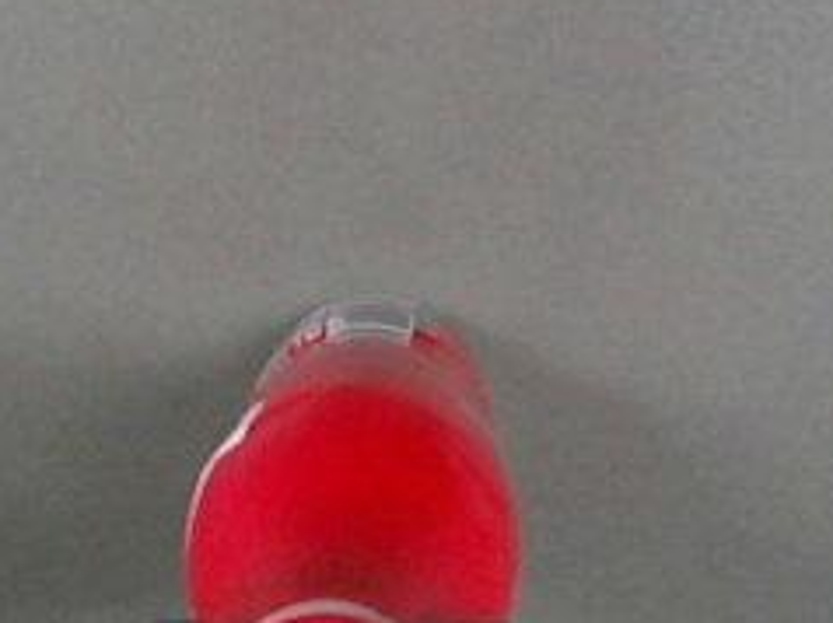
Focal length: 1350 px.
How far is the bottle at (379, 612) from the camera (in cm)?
17.3
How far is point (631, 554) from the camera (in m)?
0.305
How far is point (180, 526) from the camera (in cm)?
30.3
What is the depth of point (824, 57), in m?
0.296
